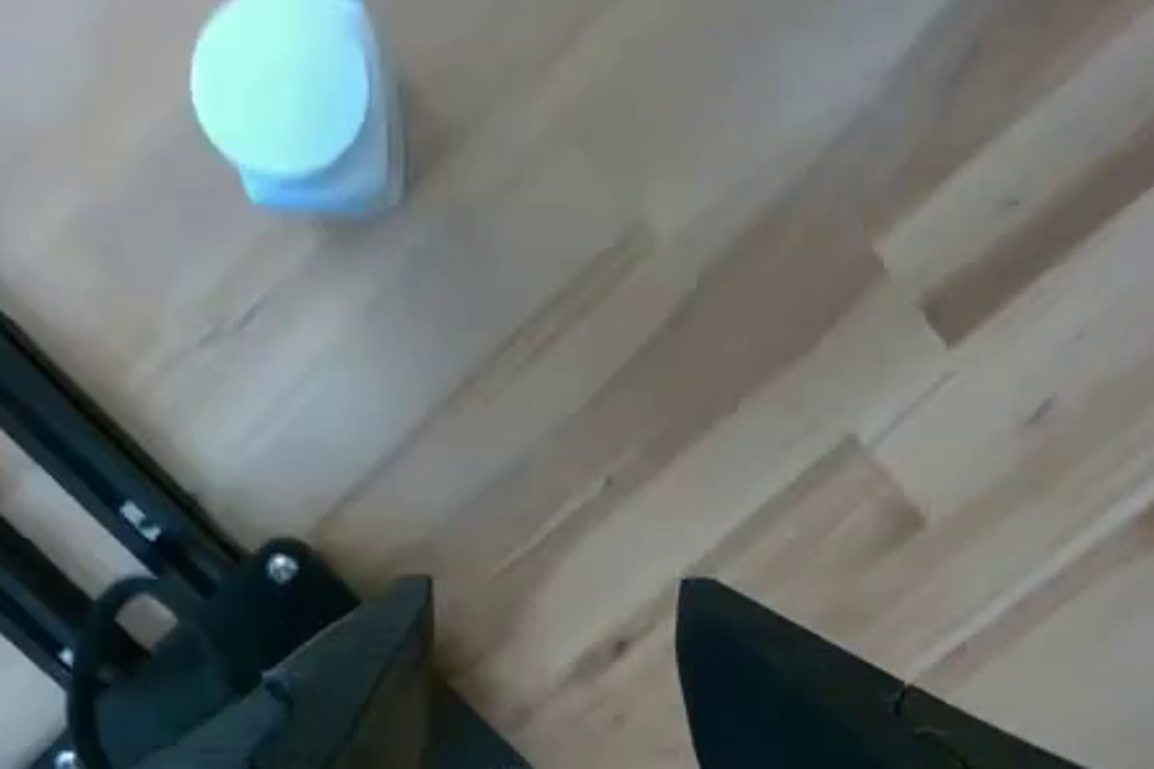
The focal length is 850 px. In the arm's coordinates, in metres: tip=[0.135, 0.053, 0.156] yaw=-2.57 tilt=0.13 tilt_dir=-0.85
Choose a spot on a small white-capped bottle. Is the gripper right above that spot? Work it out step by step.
Small white-capped bottle: at (289, 84)
Going straight down, the gripper lands at: (537, 412)
Error right in the image ≈ -0.057 m
Error up in the image ≈ 0.085 m
Image right, in the arm's axes = (cos(yaw), sin(yaw)) = (cos(-2.57), sin(-2.57)) = (-0.841, -0.541)
Image up, in the arm's axes = (-sin(yaw), cos(yaw)) = (0.541, -0.841)
Move = error right × image right + error up × image up = -0.057 × (-0.841, -0.541) + 0.085 × (0.541, -0.841) = (0.094, -0.041) m
Target = tip + move = (0.135, 0.053) + (0.094, -0.041) = (0.229, 0.012) m
Length of the move = √(0.094² + (-0.041)²) = 0.103 m
Lined up (within 0.02 m)? 0.103 ≥ 0.02, so no
